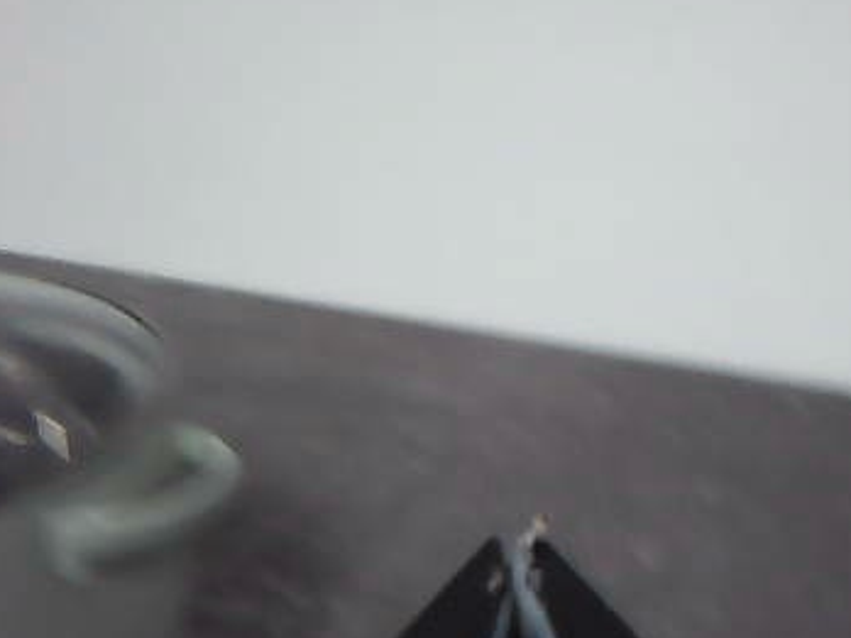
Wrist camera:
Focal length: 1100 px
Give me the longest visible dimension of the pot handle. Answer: About 7.0 cm
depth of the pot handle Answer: About 35.0 cm
